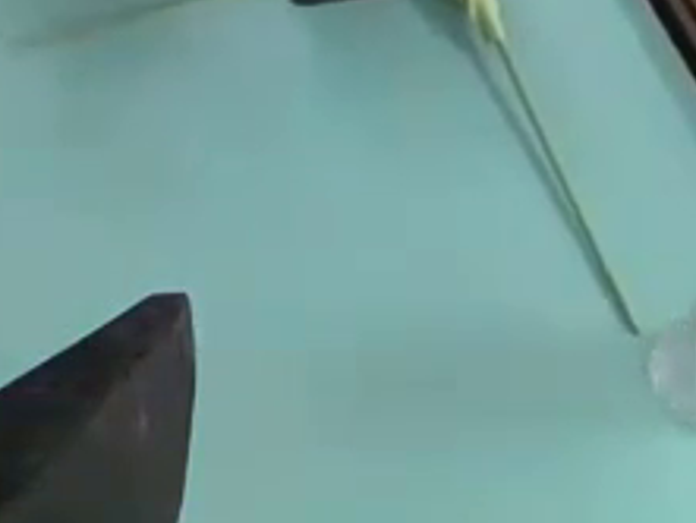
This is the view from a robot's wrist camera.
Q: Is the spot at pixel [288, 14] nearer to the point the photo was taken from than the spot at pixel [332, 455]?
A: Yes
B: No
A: B
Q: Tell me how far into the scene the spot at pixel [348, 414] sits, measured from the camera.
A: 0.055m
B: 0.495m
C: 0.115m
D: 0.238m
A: B
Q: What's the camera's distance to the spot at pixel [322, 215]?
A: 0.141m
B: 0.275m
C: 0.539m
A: C
